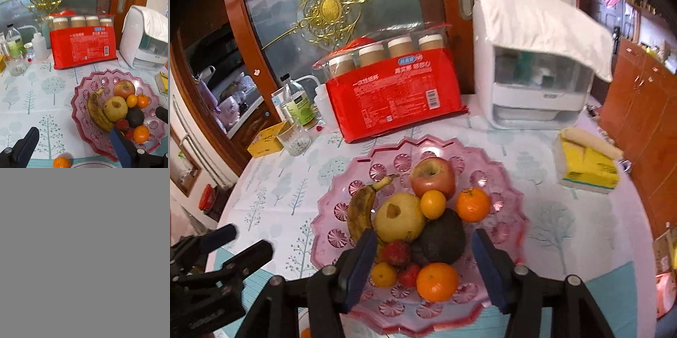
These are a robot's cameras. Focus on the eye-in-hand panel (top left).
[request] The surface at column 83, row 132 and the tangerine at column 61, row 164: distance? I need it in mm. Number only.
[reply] 88
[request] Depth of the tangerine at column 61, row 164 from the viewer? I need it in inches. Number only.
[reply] 7.0
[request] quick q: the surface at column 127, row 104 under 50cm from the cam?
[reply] yes
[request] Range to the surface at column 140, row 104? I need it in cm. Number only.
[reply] 28.6
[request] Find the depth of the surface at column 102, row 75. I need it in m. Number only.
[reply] 0.339
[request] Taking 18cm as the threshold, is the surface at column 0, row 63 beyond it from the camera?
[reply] yes
